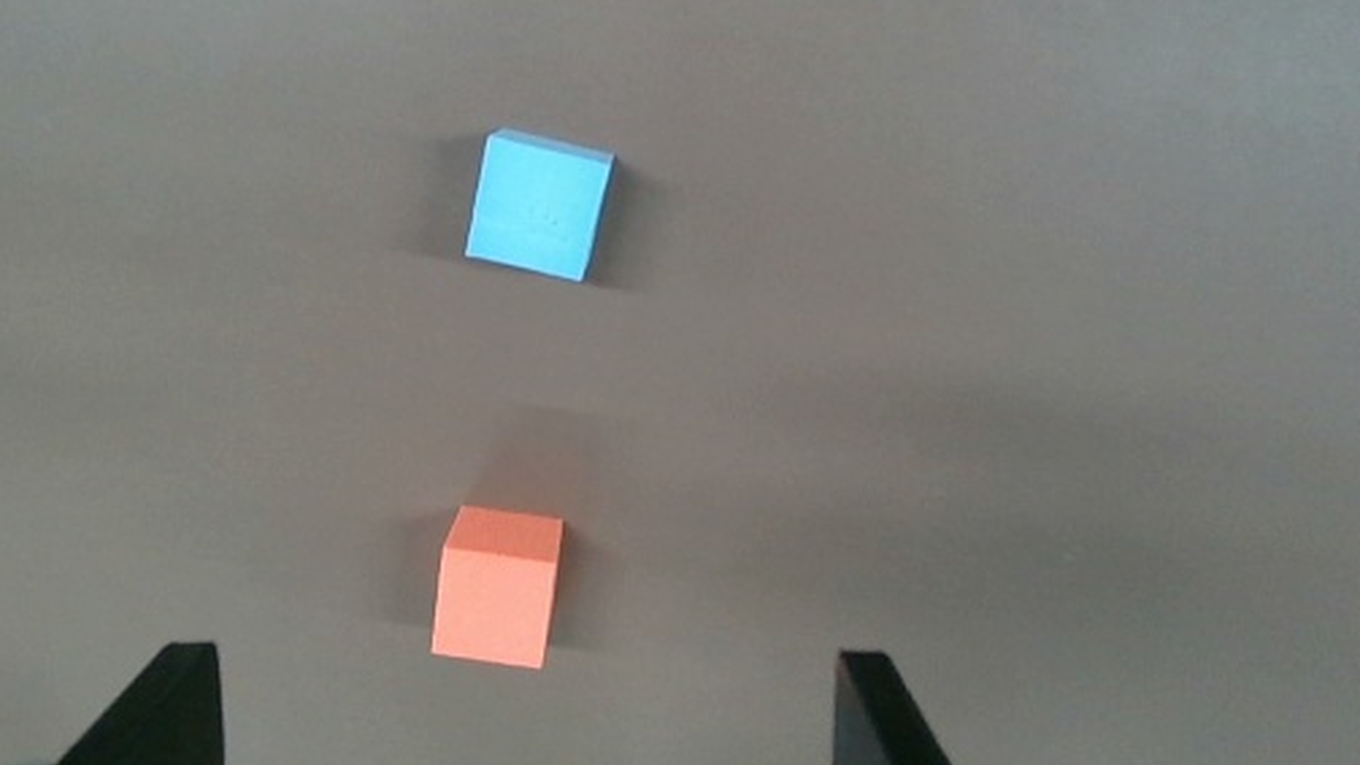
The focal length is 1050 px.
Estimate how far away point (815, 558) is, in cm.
61.1
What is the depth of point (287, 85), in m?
0.564
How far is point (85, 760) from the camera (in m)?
0.118
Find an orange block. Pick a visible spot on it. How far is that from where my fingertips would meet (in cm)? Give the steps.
Where the fingertips would meet: at (538, 674), depth: about 16.4 cm
Orange block: at (501, 552), depth: about 56.1 cm
Ahead = object depth - fingertip depth = 56.1 - 16.4 = 39.7 cm
Right of the fingertips: about -4.6 cm
Down from the fingertips: about 7.9 cm
Total distance = sqrt(ahead^2 + right^2 + down^2) = sqrt(39.7^2 + (-4.6)^2 + 7.9^2) = 40.7 cm
